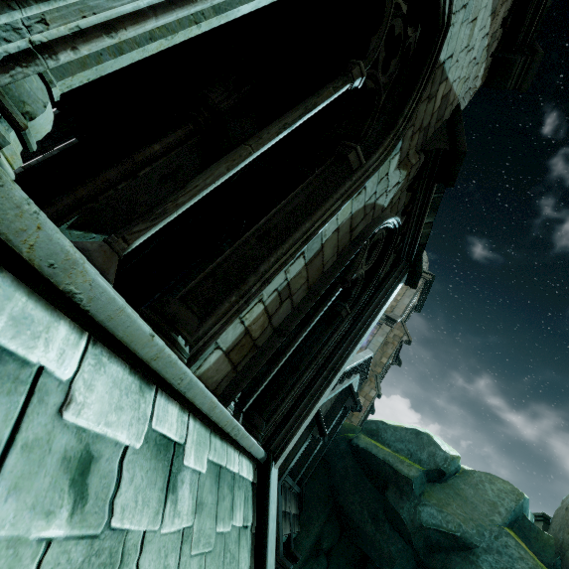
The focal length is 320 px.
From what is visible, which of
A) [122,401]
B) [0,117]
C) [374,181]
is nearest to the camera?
[0,117]

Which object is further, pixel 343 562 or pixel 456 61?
pixel 343 562

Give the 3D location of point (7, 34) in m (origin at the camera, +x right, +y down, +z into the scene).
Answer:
(-0.84, -0.76, 0.97)

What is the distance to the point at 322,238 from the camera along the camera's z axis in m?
3.67

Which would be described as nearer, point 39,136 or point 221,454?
point 39,136

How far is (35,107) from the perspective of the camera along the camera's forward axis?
113cm

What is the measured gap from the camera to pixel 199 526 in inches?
110

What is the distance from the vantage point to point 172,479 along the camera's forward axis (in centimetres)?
240

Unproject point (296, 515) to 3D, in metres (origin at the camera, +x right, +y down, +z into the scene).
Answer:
(0.56, 9.83, 13.82)

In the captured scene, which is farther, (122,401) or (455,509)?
(455,509)

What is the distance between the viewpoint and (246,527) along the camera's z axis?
437cm

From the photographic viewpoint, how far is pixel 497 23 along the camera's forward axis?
17.3ft

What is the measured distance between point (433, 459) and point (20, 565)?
1459cm

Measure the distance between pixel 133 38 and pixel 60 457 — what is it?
71.0 inches

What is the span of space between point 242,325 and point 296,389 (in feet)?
8.92

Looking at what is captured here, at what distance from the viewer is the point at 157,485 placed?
219cm

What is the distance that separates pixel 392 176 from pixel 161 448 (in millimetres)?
4294

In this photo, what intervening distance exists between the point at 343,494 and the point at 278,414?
12355 millimetres

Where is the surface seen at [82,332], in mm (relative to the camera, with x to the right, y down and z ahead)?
(-975, 230, 1594)

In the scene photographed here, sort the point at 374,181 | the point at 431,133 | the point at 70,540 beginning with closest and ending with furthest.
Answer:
the point at 70,540 < the point at 374,181 < the point at 431,133

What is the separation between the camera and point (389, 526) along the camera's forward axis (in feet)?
41.7

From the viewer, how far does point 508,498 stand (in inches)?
454

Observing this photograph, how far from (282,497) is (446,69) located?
11503mm
